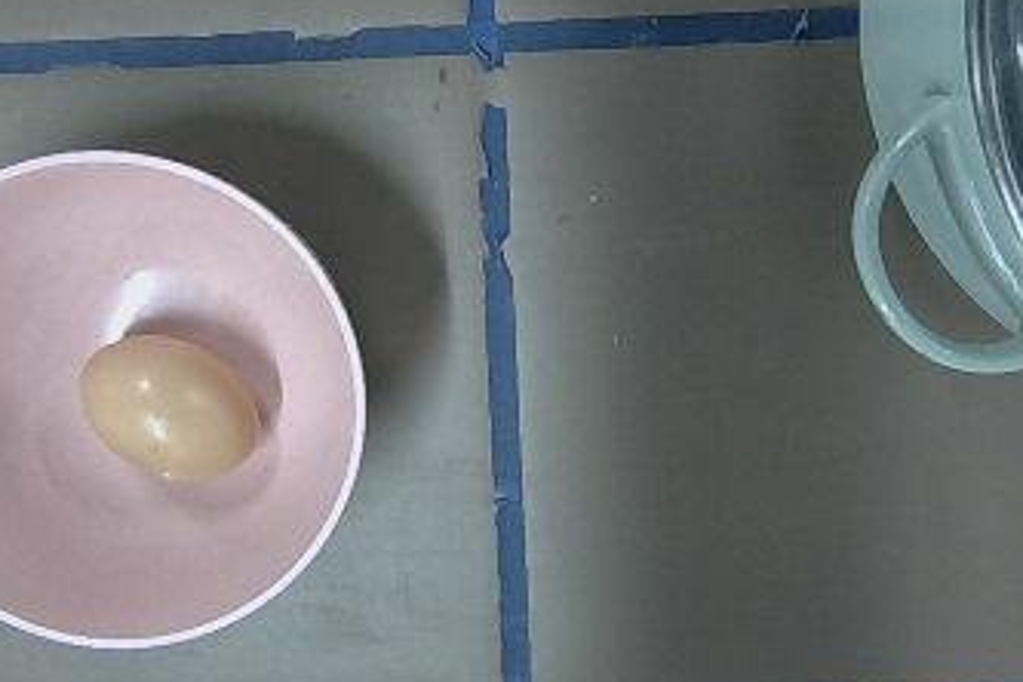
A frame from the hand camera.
Is the egg located at (x=170, y=407) too wide to fit between the fingers when they open to 0.029 metres?
=> yes
answer left or right: which way must the egg located at (x=170, y=407) move to be horizontally centred in the image?
=> right
